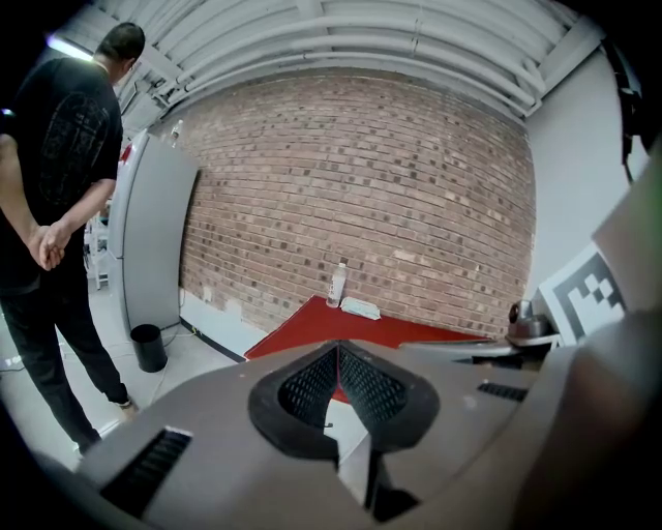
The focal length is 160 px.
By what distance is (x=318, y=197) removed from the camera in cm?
85.4

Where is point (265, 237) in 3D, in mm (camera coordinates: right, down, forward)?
(-425, -169, 925)

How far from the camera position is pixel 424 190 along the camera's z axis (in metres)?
0.757

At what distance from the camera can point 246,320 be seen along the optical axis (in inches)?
39.41

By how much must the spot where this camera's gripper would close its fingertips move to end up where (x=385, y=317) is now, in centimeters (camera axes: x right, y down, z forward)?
(26.5, 22.6, 67.4)

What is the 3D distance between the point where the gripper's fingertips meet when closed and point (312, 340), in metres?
0.389

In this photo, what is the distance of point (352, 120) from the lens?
0.780m

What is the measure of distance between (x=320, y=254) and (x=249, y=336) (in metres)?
0.800

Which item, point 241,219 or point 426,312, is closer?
point 426,312

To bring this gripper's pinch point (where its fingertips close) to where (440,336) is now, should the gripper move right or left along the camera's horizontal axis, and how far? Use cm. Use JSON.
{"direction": "right", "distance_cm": 53.1}

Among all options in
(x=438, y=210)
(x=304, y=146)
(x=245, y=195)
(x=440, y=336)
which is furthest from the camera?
(x=245, y=195)

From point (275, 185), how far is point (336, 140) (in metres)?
0.470

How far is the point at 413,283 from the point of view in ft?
2.648

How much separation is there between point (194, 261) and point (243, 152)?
3.090ft

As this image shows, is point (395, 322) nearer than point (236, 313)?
Yes

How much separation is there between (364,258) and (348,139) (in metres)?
0.729

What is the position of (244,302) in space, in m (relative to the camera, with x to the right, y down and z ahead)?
(-0.618, 0.266, 0.990)

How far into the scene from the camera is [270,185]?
894 mm

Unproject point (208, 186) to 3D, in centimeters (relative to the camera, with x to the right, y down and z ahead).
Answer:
(-99.8, -62.2, 98.0)

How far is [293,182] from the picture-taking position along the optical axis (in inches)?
34.25

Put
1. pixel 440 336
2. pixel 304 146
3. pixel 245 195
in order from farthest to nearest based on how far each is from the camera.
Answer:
1. pixel 245 195
2. pixel 304 146
3. pixel 440 336

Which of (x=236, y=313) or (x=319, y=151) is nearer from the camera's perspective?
(x=319, y=151)

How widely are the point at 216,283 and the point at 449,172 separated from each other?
1.733 metres

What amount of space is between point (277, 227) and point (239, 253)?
0.337 meters

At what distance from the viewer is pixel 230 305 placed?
3.334 ft

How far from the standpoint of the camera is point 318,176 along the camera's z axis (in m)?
0.844

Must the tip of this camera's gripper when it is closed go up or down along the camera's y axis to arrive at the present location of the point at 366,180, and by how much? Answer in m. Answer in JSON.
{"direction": "up", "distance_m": 0.522}
